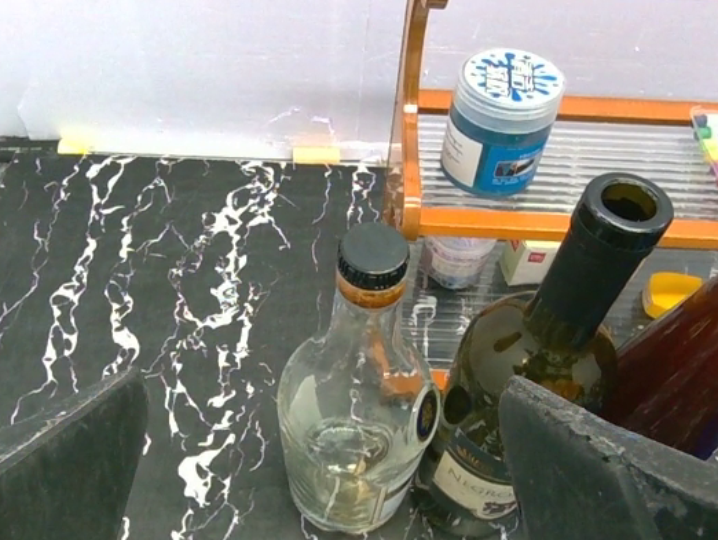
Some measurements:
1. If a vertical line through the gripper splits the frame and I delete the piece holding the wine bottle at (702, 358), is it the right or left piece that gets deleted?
right
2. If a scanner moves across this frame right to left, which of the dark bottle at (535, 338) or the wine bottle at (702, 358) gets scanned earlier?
the wine bottle
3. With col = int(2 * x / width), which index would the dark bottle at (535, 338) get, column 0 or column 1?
column 1
